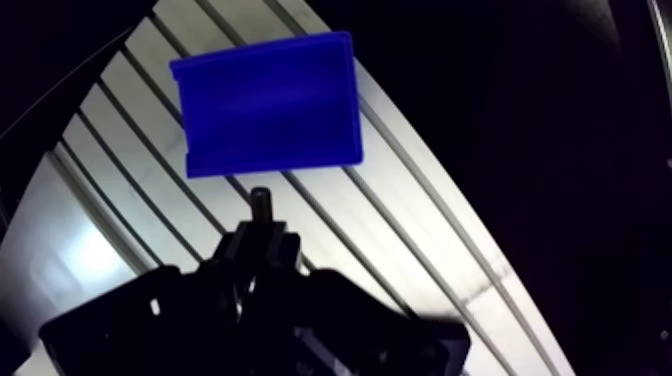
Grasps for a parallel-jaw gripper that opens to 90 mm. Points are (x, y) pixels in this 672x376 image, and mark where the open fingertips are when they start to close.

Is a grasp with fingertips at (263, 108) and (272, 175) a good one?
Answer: Yes

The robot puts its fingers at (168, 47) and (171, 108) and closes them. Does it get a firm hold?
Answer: No

